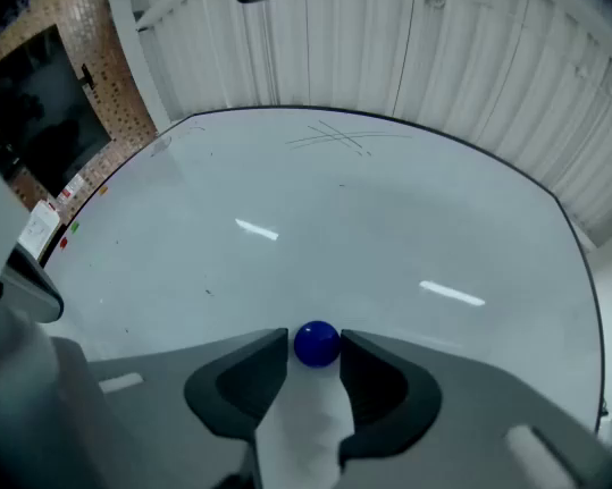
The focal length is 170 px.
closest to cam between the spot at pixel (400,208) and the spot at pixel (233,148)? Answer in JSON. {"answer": "spot at pixel (400,208)"}
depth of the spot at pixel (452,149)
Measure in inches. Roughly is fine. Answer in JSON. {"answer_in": 11}
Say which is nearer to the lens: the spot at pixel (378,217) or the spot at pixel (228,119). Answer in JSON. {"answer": "spot at pixel (378,217)"}
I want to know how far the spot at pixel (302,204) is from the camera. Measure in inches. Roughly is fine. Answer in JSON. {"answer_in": 7}
